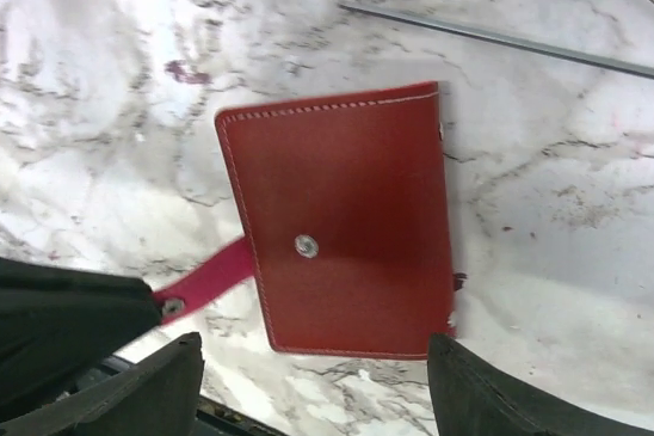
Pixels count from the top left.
Question: Robot, how far are your fingertips from the stitched red cover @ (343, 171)?
Answer: 60 mm

